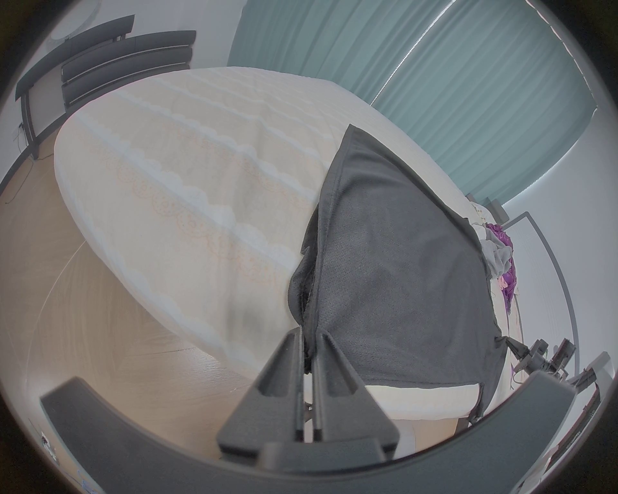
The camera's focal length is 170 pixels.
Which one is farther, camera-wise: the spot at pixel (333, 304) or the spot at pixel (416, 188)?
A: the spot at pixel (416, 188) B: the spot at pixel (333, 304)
A

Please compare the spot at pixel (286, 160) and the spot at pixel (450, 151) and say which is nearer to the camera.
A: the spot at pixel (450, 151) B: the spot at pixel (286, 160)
B

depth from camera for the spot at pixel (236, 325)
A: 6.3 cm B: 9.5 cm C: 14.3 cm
B

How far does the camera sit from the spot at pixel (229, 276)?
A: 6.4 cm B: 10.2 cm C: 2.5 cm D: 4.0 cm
B

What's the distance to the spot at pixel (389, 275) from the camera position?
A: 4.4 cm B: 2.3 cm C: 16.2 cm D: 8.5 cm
C

